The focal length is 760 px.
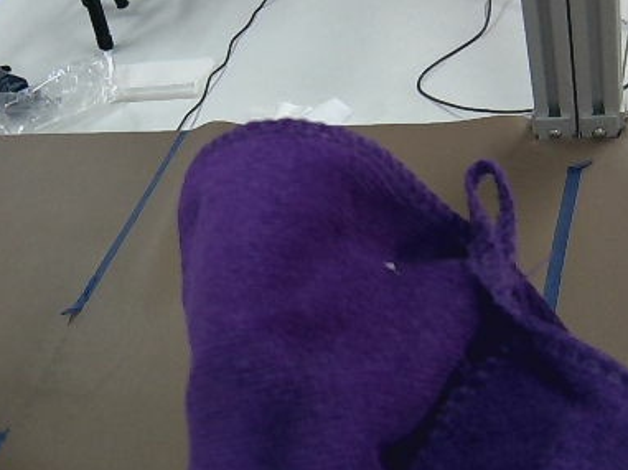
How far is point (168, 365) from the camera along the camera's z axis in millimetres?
601

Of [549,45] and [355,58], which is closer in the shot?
[549,45]

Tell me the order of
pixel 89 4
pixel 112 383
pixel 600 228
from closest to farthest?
pixel 600 228
pixel 112 383
pixel 89 4

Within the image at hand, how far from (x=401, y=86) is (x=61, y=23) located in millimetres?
721

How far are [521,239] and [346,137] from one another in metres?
0.44

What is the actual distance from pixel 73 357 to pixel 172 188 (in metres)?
0.20

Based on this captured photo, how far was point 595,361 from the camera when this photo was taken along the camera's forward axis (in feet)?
0.49

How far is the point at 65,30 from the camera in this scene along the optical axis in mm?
1317

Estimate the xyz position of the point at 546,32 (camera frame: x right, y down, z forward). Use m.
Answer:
(0.166, -0.145, 0.558)

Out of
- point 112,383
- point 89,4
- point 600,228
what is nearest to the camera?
point 600,228

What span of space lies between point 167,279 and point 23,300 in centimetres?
15.3

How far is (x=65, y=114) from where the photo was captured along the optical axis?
1105mm

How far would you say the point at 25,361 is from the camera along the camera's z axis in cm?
65.5

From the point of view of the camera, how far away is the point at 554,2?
53.8cm

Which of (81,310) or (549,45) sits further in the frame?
(81,310)

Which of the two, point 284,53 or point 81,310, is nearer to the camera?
point 81,310

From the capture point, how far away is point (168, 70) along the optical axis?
3.673 feet

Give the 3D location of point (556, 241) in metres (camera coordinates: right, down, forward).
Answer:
(0.176, 0.005, 0.563)

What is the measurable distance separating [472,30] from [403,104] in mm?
144

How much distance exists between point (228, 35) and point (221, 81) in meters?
0.12

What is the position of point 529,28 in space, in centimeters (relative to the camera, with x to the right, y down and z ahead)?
(15.5, -14.8, 56.1)

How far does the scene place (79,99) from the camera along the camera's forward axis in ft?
3.60

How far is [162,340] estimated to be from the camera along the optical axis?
2.038 ft
